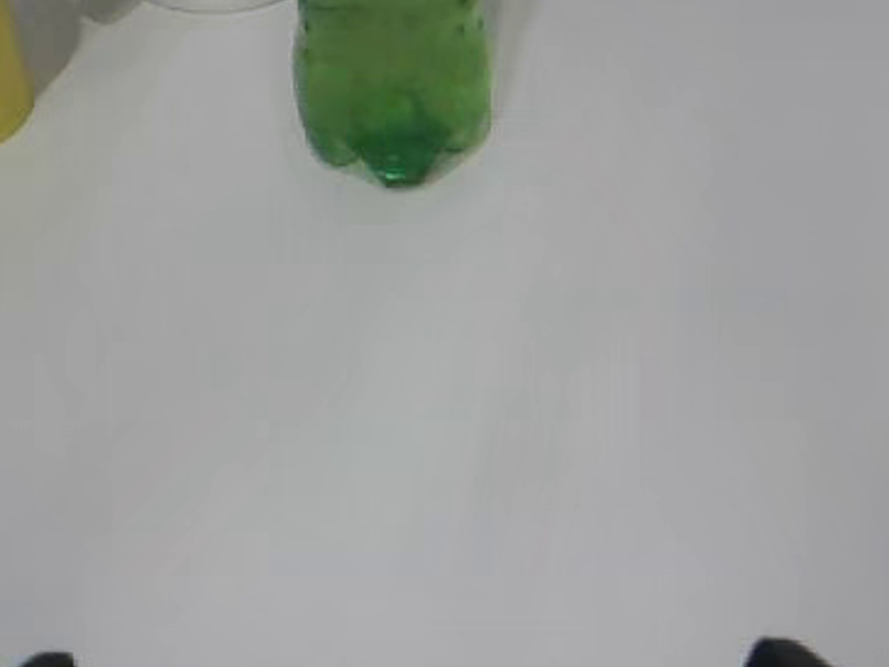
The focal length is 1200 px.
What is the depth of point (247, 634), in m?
0.269
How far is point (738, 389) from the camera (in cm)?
29.9
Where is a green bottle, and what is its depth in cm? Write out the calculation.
Location: (394, 47)
Edges: (296, 68), (489, 68)
Span in the image = 489 - 296 = 193 px
Real span ~ 5.4 cm
Depth = focal length * real span / span in the image = 1200 * 5.4 / 193 = 33.6 cm
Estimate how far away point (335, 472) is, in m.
0.291
